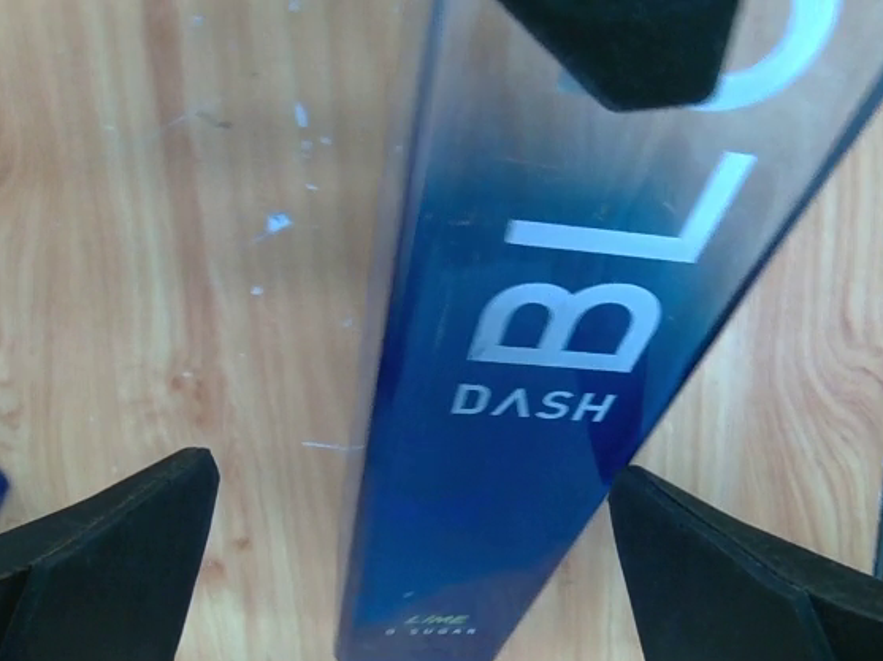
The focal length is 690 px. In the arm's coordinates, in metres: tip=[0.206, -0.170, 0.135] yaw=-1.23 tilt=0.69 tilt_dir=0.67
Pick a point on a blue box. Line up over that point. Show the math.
Blue box: at (587, 222)
Going straight down, the gripper lands at: (411, 472)
Gap right in the picture ≈ 0.035 m
Gap up in the picture ≈ 0.053 m
Picture right, in the arm's axes = (cos(yaw), sin(yaw)) = (cos(-1.23), sin(-1.23)) = (0.334, -0.942)
Picture up, in the arm's axes = (-sin(yaw), cos(yaw)) = (0.942, 0.334)
Move = gap right × picture right + gap up × picture up = 0.035 × (0.334, -0.942) + 0.053 × (0.942, 0.334) = (0.062, -0.015) m
Goal = tip + move = (0.206, -0.170) + (0.062, -0.015) = (0.268, -0.185) m
Distance to move = √(0.062² + (-0.015)²) = 0.064 m
Lined up before the move (within 0.02 m)? 0.064 ≥ 0.02, so no
